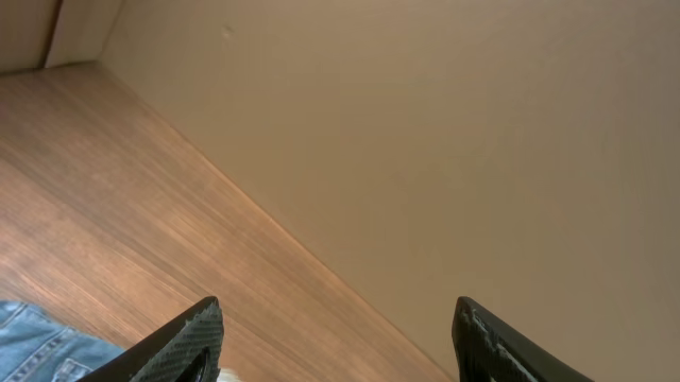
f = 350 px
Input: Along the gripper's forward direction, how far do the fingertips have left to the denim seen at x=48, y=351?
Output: 7.3 inches more.
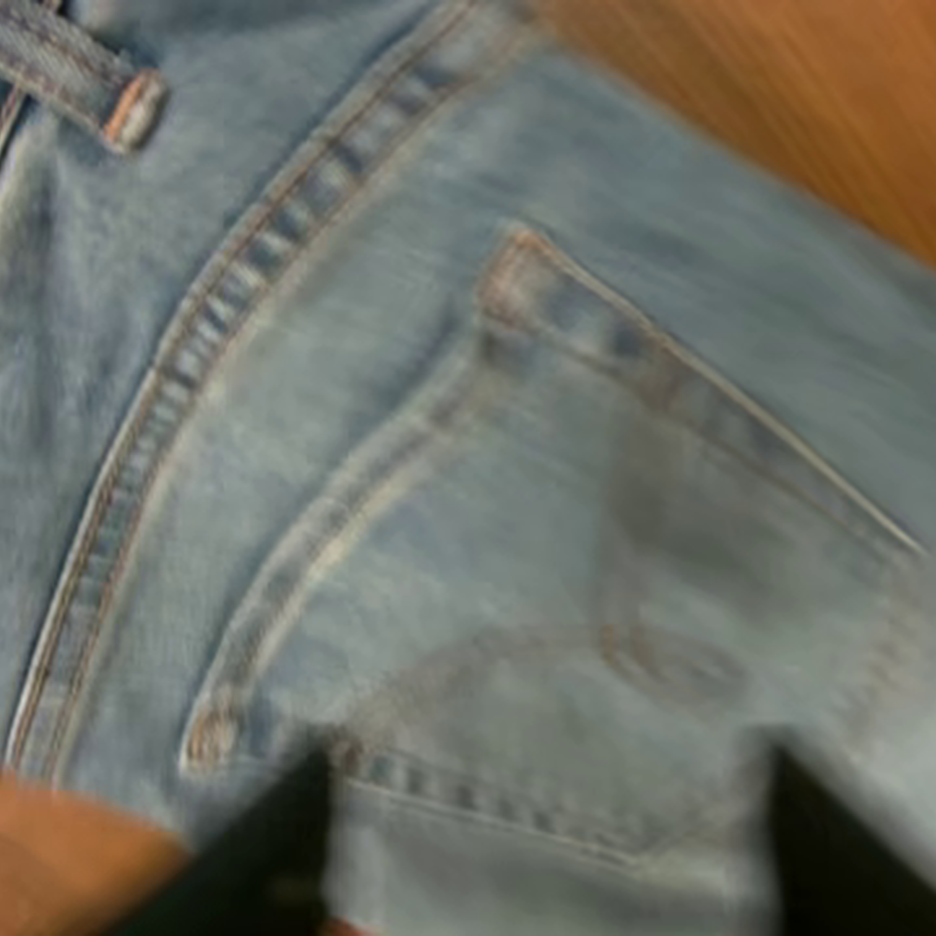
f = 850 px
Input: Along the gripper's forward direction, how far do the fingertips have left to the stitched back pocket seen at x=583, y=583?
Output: 4.6 inches more.
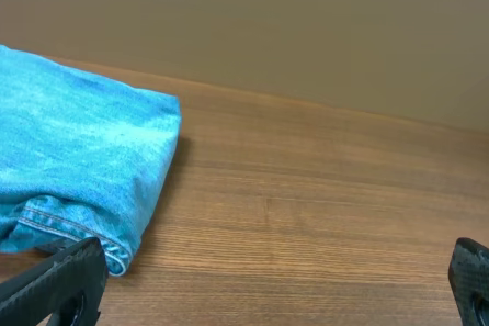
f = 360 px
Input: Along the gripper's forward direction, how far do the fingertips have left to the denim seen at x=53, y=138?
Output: 8.0 inches more.
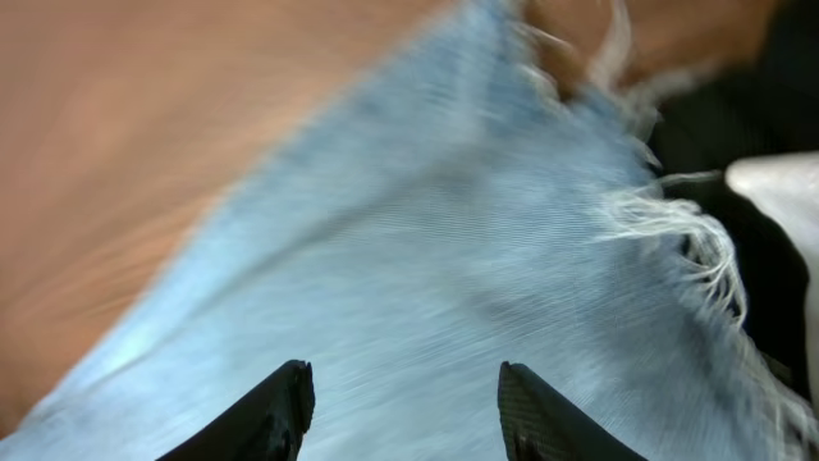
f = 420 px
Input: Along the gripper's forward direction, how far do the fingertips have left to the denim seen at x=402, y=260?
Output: 2.6 inches more.
